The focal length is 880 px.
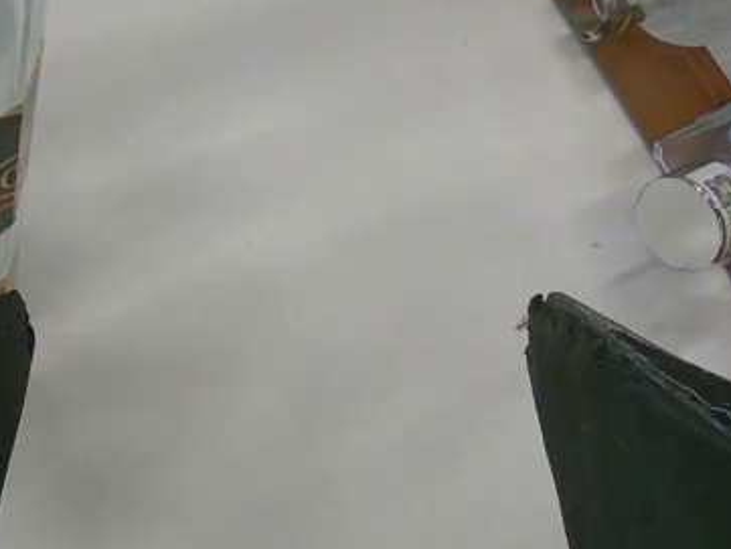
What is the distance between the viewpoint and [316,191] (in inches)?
12.68

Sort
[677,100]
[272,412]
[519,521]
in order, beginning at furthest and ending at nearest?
[677,100] > [519,521] > [272,412]

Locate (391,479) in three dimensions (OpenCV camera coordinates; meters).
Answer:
(0.008, 0.067, 0.296)

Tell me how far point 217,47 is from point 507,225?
0.132 metres

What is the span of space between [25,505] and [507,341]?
175 millimetres

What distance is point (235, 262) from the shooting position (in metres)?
0.300

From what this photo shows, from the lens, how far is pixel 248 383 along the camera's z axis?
288 millimetres

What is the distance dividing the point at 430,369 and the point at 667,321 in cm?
10.8

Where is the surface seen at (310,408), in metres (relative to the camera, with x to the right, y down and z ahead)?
(-0.019, 0.044, 0.293)

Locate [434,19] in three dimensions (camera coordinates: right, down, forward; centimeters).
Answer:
(2.9, -10.9, 37.3)

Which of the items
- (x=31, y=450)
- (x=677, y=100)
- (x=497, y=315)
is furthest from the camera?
(x=677, y=100)

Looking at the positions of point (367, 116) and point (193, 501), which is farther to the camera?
point (367, 116)

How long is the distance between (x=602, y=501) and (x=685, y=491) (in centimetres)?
2.5

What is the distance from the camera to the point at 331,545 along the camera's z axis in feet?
0.922

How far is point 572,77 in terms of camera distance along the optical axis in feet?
1.278

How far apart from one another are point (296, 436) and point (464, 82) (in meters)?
0.166

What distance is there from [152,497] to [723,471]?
0.208m

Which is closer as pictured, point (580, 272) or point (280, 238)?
point (280, 238)

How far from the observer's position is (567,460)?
0.439ft

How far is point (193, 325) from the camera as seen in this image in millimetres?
287

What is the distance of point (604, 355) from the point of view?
0.388 ft

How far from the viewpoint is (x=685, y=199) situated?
292 millimetres

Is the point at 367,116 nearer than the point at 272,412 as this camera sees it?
No
